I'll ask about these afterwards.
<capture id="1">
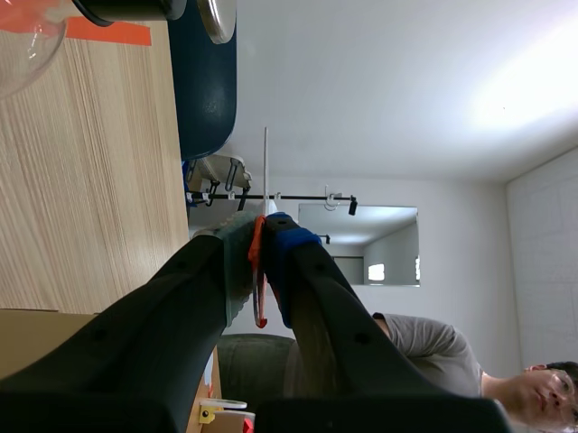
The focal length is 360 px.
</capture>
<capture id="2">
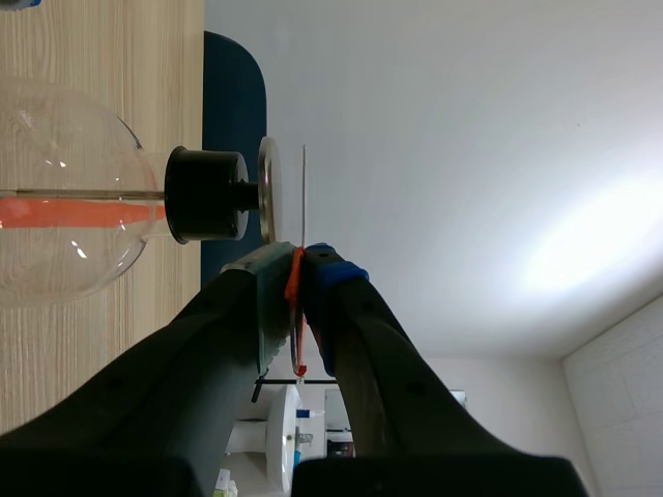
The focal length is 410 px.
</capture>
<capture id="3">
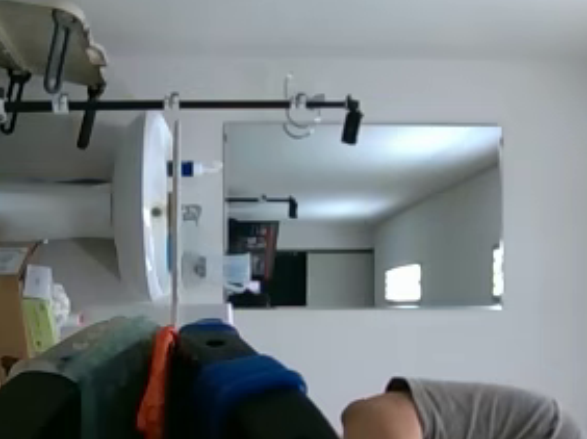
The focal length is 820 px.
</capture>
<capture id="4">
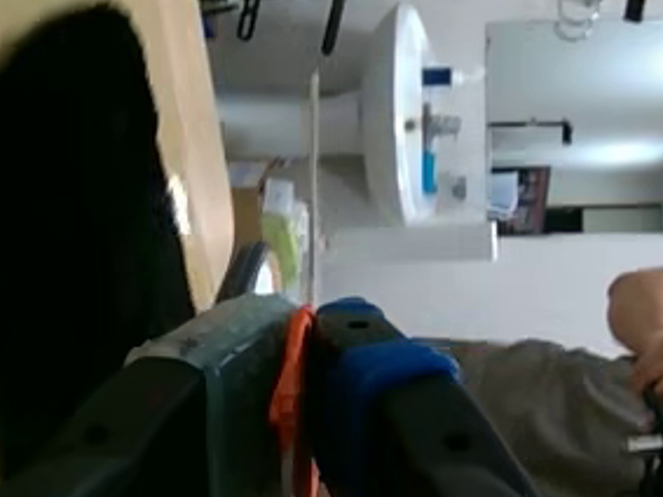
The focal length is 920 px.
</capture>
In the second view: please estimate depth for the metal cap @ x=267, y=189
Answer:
0.15m
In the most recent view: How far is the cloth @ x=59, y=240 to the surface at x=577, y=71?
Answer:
2.73m
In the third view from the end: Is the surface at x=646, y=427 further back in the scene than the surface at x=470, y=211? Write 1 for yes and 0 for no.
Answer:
1
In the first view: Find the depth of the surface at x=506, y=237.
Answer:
2.57m
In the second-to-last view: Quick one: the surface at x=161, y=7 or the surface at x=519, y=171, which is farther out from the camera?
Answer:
The surface at x=519, y=171
